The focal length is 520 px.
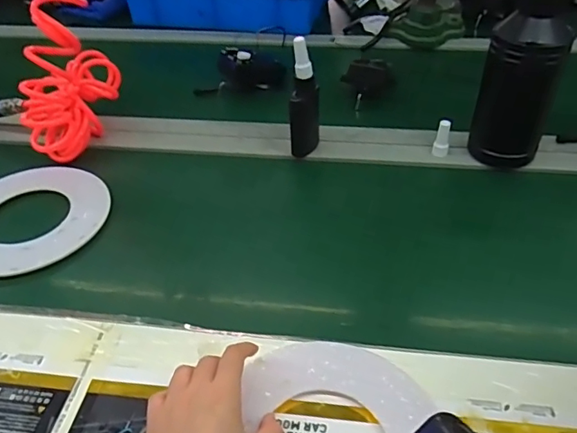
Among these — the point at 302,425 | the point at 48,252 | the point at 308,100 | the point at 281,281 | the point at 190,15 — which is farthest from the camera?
the point at 190,15

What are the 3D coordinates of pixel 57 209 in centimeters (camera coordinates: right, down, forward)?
(-28.8, -0.8, 64.3)

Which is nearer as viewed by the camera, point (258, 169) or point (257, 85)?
point (258, 169)

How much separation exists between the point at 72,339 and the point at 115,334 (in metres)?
0.039

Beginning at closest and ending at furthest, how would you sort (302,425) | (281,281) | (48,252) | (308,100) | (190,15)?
(302,425) < (48,252) < (308,100) < (281,281) < (190,15)

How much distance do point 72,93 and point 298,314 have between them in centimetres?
51.6

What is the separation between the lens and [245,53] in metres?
0.862

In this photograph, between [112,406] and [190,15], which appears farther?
[190,15]

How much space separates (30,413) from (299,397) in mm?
230

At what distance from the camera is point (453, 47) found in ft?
3.319

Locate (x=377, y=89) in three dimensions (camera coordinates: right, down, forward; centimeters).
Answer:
(14.8, -21.2, 86.4)

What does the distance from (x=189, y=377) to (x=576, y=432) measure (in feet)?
1.021

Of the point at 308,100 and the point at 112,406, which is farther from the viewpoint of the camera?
the point at 308,100

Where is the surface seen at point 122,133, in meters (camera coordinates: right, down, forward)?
(-0.249, -0.124, 0.773)

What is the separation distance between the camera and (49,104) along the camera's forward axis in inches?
27.82

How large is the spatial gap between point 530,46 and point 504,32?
0.043m

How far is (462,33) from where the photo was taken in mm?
1020

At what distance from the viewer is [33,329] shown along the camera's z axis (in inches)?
19.84

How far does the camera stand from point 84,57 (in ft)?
2.549

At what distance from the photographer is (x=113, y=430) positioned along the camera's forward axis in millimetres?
425

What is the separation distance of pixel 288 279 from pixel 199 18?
57.9 centimetres

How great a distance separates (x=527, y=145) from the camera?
67.2cm

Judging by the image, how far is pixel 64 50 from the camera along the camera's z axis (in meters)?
0.655
